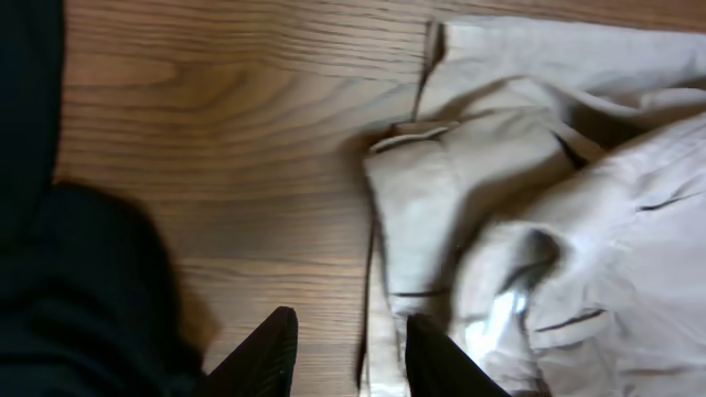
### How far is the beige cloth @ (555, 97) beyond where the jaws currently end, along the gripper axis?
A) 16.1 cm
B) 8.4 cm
A

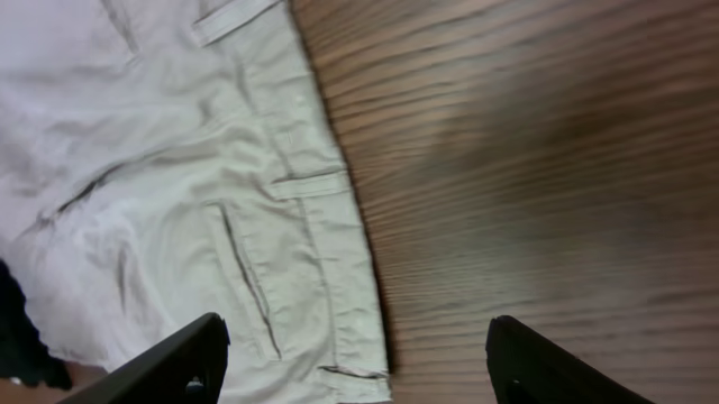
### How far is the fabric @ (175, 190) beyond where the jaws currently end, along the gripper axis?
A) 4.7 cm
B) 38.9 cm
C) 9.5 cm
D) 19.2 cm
D

